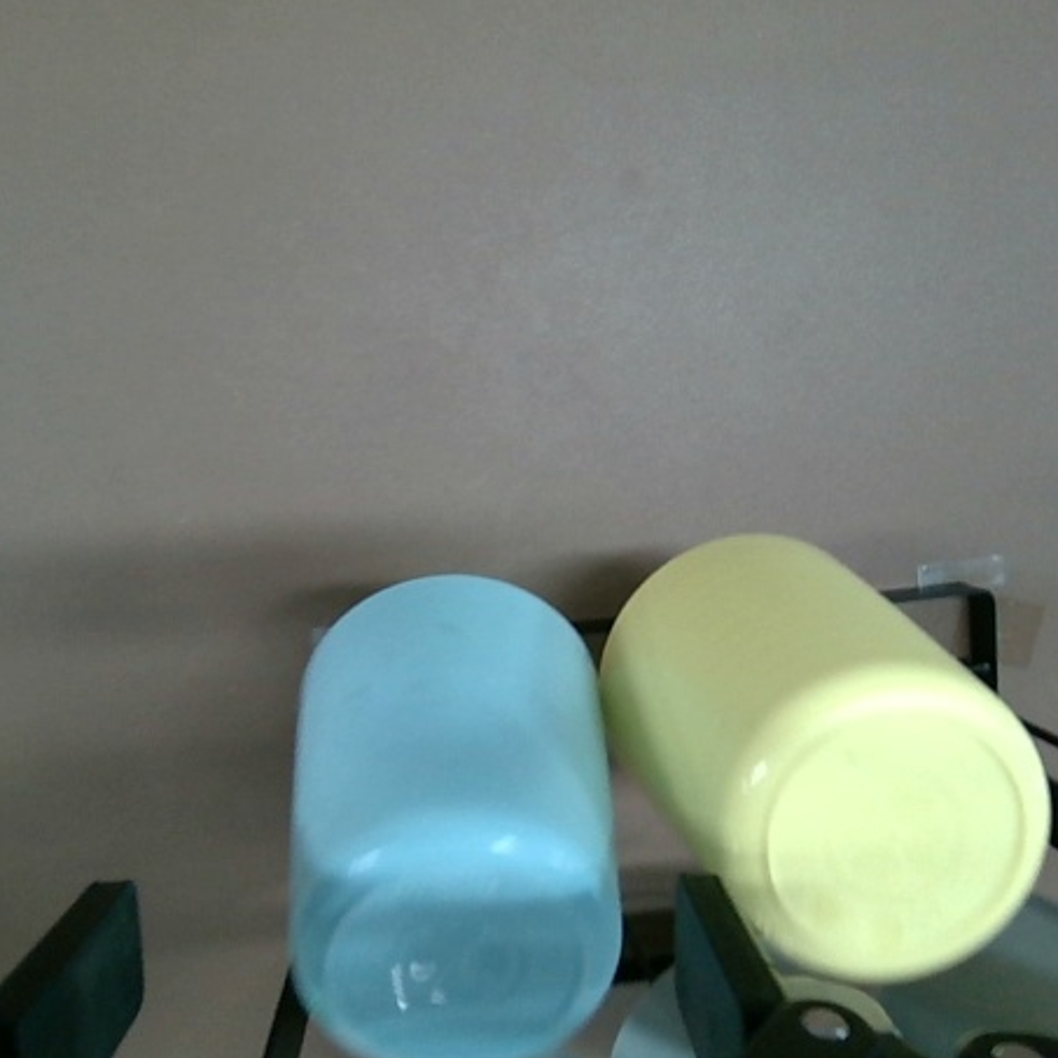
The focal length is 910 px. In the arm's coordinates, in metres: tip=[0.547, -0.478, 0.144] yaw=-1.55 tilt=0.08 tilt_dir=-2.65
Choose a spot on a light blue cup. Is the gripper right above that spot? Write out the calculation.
Light blue cup: pixel (456, 855)
Spot straight below the gripper: (413, 894)
Error right in the picture ≈ 0.007 m
Error up in the picture ≈ 0.010 m
Picture right, in the arm's axes = (cos(yaw), sin(yaw)) = (cos(-1.55), sin(-1.55)) = (0.021, -1.000)
Picture up, in the arm's axes = (-sin(yaw), cos(yaw)) = (1.000, 0.021)
Move = error right × picture right + error up × picture up = 0.007 × (0.021, -1.000) + 0.010 × (1.000, 0.021) = (0.010, -0.007) m
Target = tip + move = (0.547, -0.478) + (0.010, -0.007) = (0.557, -0.485) m
Distance to move = √(0.010² + (-0.007)²) = 0.012 m
Lined up (within 0.02 m)? 0.012 < 0.02, so yes
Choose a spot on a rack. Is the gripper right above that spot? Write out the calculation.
Rack: pixel (968, 603)
Spot straight below the gripper: (413, 894)
Error right in the picture ≈ 0.190 m
Error up in the picture ≈ 0.016 m
Picture right, in the arm's axes = (cos(yaw), sin(yaw)) = (cos(-1.55), sin(-1.55)) = (0.021, -1.000)
Picture up, in the arm's axes = (-sin(yaw), cos(yaw)) = (1.000, 0.021)
Move = error right × picture right + error up × picture up = 0.190 × (0.021, -1.000) + 0.016 × (1.000, 0.021) = (0.020, -0.190) m
Target = tip + move = (0.547, -0.478) + (0.020, -0.190) = (0.567, -0.668) m
Distance to move = √(0.020² + (-0.190)²) = 0.191 m
Lined up (within 0.02 m)? 0.191 ≥ 0.02, so no
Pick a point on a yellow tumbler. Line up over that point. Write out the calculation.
Yellow tumbler: pixel (834, 762)
Spot straight below the gripper: (413, 894)
Error right in the picture ≈ 0.074 m
Error up in the picture ≈ 0.025 m
Picture right, in the arm's axes = (cos(yaw), sin(yaw)) = (cos(-1.55), sin(-1.55)) = (0.021, -1.000)
Picture up, in the arm's axes = (-sin(yaw), cos(yaw)) = (1.000, 0.021)
Move = error right × picture right + error up × picture up = 0.074 × (0.021, -1.000) + 0.025 × (1.000, 0.021) = (0.027, -0.073) m
Target = tip + move = (0.547, -0.478) + (0.027, -0.073) = (0.574, -0.551) m
Distance to move = √(0.027² + (-0.073)²) = 0.078 m
Already lined up (within 0.02 m)? 0.078 ≥ 0.02, so no
